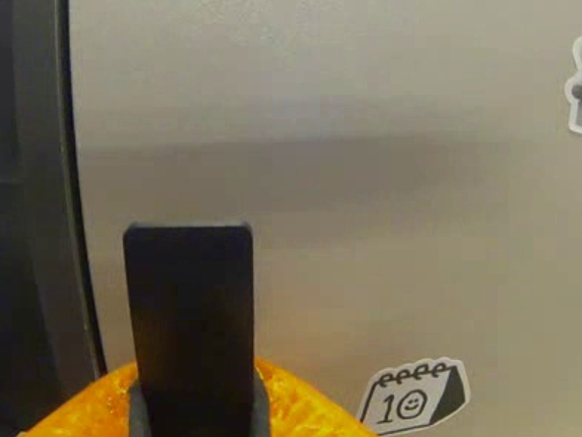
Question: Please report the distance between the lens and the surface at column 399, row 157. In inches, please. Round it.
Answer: 6 in from the camera.

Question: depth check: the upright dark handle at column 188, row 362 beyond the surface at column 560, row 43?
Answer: No.

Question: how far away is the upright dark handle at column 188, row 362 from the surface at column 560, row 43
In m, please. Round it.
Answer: They're about 0.16 m apart.

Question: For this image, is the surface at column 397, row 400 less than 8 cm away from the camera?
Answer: No.

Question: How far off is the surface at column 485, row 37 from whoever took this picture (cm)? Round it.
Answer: The camera is 14 cm from the surface at column 485, row 37.

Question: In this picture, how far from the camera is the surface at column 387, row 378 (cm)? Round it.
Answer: Its depth is about 17 cm.

